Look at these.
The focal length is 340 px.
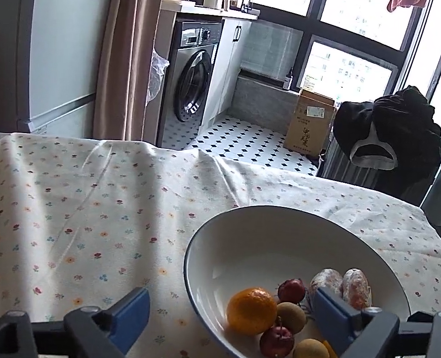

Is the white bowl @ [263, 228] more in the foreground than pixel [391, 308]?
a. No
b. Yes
a. No
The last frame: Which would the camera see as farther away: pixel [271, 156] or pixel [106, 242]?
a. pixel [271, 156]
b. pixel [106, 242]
a. pixel [271, 156]
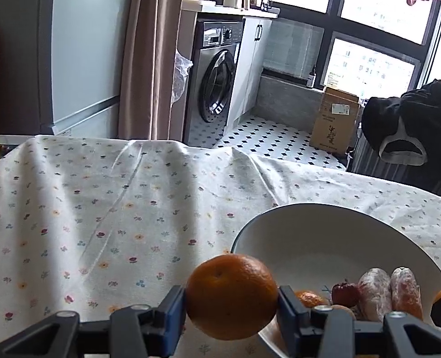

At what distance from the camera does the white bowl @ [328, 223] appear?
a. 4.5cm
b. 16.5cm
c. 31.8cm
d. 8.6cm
c. 31.8cm
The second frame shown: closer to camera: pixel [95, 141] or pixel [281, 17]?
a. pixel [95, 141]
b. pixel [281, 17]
a. pixel [95, 141]
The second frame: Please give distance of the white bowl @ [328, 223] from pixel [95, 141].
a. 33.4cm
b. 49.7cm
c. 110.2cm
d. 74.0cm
a. 33.4cm
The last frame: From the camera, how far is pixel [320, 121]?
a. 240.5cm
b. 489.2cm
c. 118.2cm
a. 240.5cm
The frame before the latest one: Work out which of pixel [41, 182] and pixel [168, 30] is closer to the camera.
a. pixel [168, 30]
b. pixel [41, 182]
b. pixel [41, 182]
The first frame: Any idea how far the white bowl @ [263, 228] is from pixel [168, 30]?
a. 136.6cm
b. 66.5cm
a. 136.6cm
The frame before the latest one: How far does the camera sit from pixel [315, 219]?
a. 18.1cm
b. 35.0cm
b. 35.0cm
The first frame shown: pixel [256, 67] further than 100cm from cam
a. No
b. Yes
b. Yes
